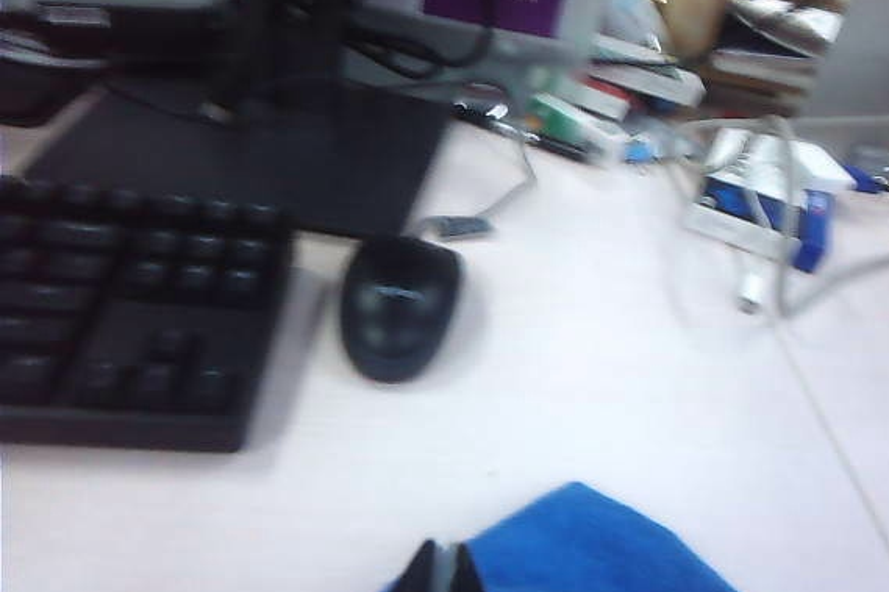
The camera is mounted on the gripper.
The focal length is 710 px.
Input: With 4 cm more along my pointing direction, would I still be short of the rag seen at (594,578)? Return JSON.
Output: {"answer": true}
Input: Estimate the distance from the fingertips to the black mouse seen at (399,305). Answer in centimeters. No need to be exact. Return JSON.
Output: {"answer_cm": 25}
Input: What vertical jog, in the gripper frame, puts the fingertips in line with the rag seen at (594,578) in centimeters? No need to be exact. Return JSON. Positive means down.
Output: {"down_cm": 13}
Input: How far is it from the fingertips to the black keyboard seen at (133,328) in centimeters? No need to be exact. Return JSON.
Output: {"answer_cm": 26}
